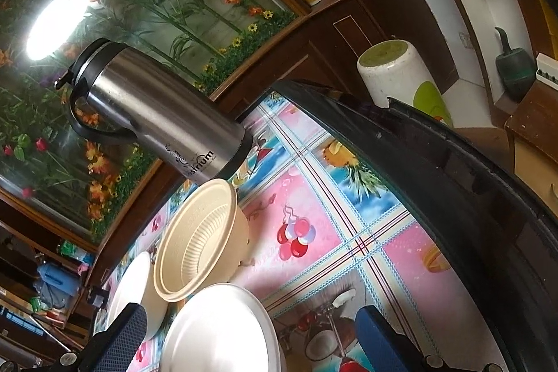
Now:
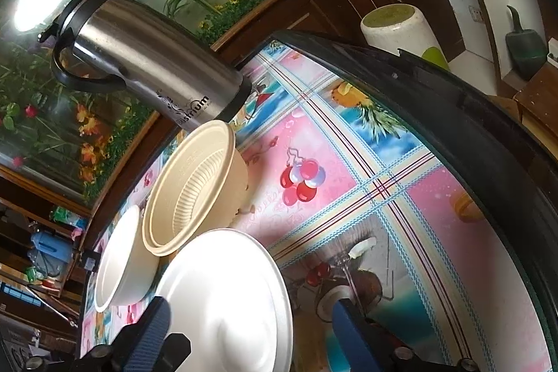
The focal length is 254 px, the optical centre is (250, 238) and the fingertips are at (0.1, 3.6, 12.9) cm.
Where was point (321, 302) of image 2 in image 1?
[309, 345]
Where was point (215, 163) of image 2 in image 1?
[220, 217]
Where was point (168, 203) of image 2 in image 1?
[177, 252]
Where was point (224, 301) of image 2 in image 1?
[226, 344]
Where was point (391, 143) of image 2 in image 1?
[373, 203]
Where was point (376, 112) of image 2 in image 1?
[361, 172]
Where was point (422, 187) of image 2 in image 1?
[397, 243]
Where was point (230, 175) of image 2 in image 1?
[233, 232]
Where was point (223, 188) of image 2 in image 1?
[227, 244]
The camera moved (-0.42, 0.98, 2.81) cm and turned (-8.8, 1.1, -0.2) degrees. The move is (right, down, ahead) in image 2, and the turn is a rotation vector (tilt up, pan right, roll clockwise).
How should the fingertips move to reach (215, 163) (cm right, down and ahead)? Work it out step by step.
In image 1: (220, 217)
Lens distortion: too large to triangulate
Depth ≈ 27.2 cm
Right of the camera ≈ -3.9 cm
Down from the camera ≈ -8.3 cm
From the fingertips = (right, down, depth) - fingertips = (-3.9, -8.3, 27.2) - (0.1, 3.6, 12.9) = (-4.0, -11.9, 14.3) cm
Would closing now pinch that exact spot? no
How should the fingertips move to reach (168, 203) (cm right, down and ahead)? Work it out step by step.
In image 1: (177, 252)
Lens distortion: too large to triangulate
Depth ≈ 28.0 cm
Right of the camera ≈ -9.5 cm
Down from the camera ≈ -4.0 cm
From the fingertips = (right, down, depth) - fingertips = (-9.5, -4.0, 28.0) - (0.1, 3.6, 12.9) = (-9.6, -7.6, 15.1) cm
Would closing now pinch that exact spot? no
